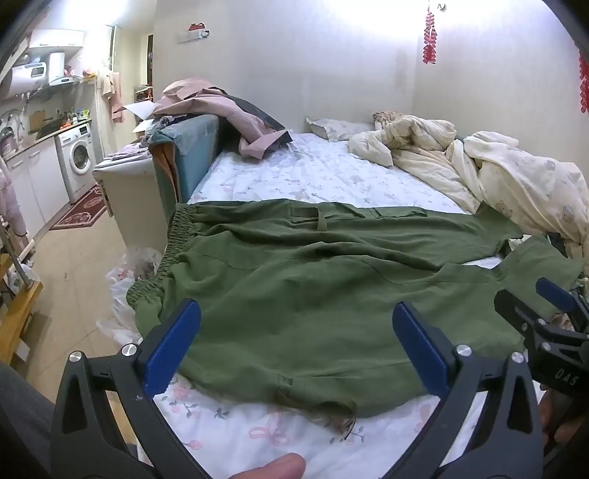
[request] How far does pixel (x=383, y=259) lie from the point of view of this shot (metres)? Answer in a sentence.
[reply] Along the camera's viewing axis, pixel (x=383, y=259) is 0.393 metres out.
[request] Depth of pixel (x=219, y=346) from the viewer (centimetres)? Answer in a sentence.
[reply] Along the camera's viewing axis, pixel (x=219, y=346) is 24.4 centimetres out.
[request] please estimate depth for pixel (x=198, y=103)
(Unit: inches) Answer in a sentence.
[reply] The camera is separated from pixel (x=198, y=103) by 31.5 inches.
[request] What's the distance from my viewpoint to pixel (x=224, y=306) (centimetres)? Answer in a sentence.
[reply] The distance between the lens and pixel (x=224, y=306) is 27.5 centimetres.
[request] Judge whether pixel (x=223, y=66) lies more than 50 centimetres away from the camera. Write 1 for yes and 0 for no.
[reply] 1
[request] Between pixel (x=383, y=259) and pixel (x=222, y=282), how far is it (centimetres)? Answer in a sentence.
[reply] The distance of pixel (x=222, y=282) from pixel (x=383, y=259) is about 28.0 centimetres.
